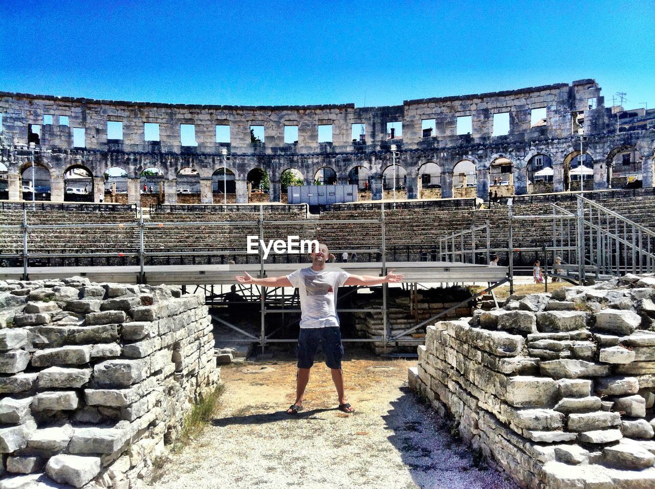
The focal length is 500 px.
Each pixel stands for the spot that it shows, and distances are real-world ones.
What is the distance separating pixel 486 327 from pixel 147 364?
3.16m

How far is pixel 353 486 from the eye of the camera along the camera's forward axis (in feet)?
13.5

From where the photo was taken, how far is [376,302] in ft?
35.2

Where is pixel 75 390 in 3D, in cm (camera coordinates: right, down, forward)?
(-201, 116, 402)

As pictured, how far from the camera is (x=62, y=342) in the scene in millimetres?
4301

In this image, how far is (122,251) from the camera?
1778 centimetres

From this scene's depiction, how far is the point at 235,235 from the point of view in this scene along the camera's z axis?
20672 millimetres

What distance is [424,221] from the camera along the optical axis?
21828 mm

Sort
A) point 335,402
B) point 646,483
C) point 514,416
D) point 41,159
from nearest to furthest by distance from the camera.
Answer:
1. point 646,483
2. point 514,416
3. point 335,402
4. point 41,159

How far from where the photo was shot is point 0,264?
15922 mm

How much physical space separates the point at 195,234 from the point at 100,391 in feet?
55.0

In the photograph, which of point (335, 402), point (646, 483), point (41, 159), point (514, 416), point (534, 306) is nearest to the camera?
point (646, 483)

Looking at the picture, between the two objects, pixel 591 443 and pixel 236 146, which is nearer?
pixel 591 443

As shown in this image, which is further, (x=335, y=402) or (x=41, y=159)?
(x=41, y=159)

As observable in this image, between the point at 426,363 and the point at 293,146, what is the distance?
81.0 feet

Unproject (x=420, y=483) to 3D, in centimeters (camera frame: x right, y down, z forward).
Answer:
(77, 198, 416)

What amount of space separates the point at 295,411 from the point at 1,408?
310 cm

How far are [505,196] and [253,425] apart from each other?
25061 mm

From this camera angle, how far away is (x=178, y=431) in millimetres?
5168

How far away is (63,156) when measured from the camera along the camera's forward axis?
90.0 feet

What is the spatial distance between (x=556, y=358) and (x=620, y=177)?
4095 cm

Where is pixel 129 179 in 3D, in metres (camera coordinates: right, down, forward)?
(-11.01, -3.59, 27.98)
